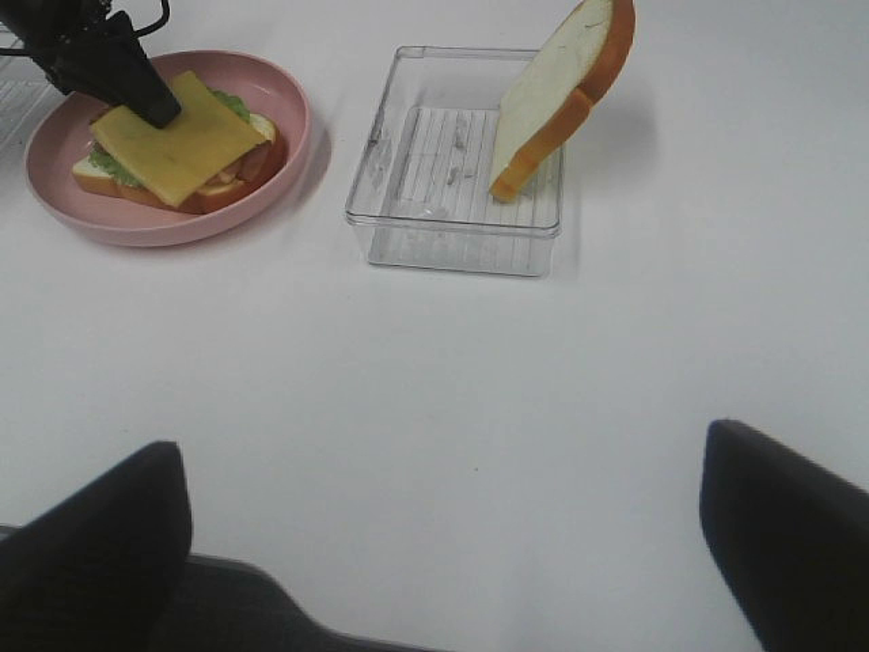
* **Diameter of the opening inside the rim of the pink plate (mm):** 194 millimetres
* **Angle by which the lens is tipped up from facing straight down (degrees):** 36°
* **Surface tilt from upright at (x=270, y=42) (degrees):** 90°
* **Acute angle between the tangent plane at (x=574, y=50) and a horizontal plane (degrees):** 57°
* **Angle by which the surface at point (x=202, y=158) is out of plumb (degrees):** 85°
